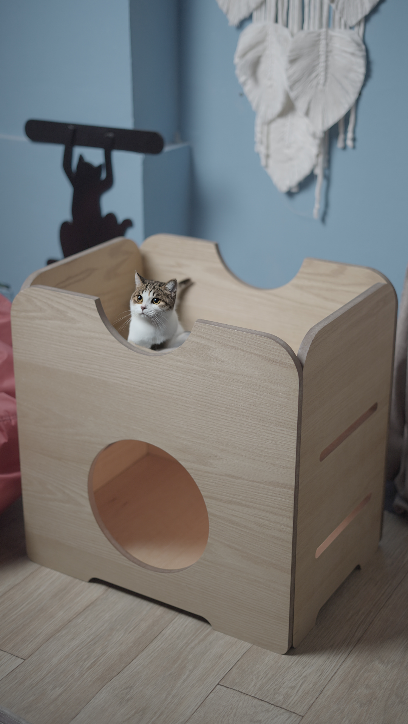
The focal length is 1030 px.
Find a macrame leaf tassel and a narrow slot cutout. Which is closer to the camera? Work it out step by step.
Macrame leaf tassel: at (325, 74), depth ≈ 240.8 cm
Narrow slot cutout: at (342, 526), depth ≈ 200.6 cm
Depths: 200.6 < 240.8
Closer to the camera: narrow slot cutout
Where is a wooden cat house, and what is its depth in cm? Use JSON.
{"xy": [207, 431], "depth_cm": 181.9}
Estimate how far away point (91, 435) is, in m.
1.959
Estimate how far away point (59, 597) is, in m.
2.030
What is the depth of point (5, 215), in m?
3.012
